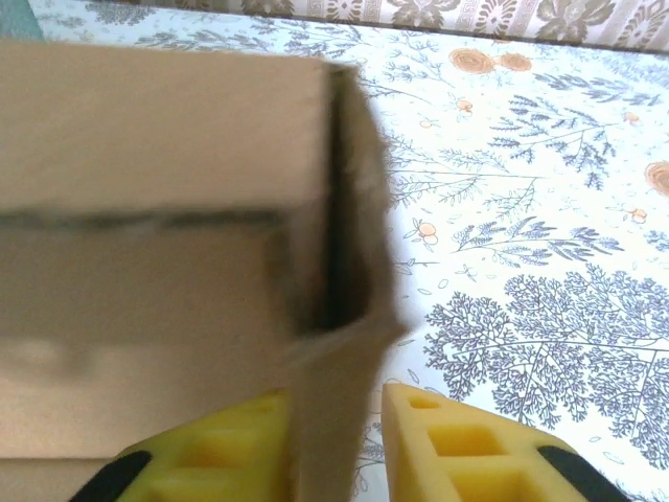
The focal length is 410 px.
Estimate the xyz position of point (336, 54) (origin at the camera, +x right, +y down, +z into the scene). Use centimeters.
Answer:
(-0.1, -16.5, 34.3)

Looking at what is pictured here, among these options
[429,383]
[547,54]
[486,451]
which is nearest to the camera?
[486,451]

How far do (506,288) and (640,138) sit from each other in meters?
0.197

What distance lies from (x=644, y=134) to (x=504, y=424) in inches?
13.60

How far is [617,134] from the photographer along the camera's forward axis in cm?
31.3

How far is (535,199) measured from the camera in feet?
0.878

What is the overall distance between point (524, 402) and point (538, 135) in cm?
20.4

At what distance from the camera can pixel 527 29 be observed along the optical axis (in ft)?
1.271

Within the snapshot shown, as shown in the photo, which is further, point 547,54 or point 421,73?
point 547,54

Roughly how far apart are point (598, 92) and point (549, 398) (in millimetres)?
281

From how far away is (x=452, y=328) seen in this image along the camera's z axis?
21.1cm

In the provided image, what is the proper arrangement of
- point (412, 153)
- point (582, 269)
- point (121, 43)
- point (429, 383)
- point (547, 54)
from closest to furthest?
1. point (429, 383)
2. point (582, 269)
3. point (412, 153)
4. point (121, 43)
5. point (547, 54)

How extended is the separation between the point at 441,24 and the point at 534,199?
219 millimetres

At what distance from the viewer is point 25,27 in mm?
204

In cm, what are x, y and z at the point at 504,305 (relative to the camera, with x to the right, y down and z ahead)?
(9.1, 3.0, 22.1)

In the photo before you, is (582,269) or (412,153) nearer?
(582,269)

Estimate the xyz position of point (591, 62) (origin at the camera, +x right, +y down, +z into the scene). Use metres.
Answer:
(0.232, -0.172, 0.369)

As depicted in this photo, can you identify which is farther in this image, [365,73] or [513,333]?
[365,73]

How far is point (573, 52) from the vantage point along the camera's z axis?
0.376 metres

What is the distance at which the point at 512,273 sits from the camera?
233 millimetres

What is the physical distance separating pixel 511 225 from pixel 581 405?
10.8cm

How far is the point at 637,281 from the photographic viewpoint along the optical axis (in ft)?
0.778

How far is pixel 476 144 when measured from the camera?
293 mm
